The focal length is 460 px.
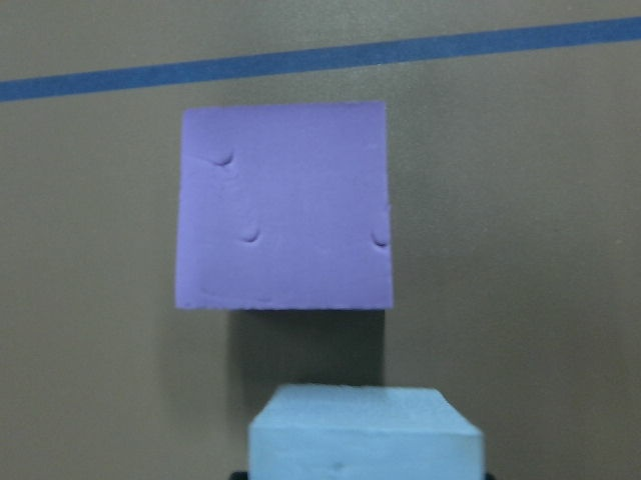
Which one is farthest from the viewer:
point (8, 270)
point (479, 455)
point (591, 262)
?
point (8, 270)

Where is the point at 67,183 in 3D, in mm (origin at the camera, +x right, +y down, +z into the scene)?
(-113, -24, 205)

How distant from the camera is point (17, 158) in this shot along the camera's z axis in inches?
8.25

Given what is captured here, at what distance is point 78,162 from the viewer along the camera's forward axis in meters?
0.206

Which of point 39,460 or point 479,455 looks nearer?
point 479,455

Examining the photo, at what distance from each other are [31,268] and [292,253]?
13.9cm

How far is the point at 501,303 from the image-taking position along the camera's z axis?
0.589ft

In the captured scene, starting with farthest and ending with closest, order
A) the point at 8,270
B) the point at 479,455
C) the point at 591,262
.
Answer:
the point at 8,270, the point at 591,262, the point at 479,455

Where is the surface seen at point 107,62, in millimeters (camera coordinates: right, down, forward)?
(-98, -81, 212)

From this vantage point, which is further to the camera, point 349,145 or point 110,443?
point 110,443

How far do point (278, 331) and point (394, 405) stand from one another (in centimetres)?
5.9

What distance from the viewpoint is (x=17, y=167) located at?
0.209m

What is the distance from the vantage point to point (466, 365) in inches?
6.99

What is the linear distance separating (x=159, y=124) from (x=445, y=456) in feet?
0.564

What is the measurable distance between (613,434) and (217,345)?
0.503 feet

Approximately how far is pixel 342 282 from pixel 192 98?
0.411 feet

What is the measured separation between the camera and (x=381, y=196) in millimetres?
129

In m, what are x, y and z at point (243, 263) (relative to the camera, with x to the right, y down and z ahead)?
(-0.022, 0.007, 0.130)

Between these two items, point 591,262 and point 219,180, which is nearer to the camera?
point 219,180

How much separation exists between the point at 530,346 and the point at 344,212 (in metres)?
0.100

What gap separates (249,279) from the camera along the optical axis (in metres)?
0.129

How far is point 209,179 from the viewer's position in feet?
0.442

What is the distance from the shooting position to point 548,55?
192 millimetres
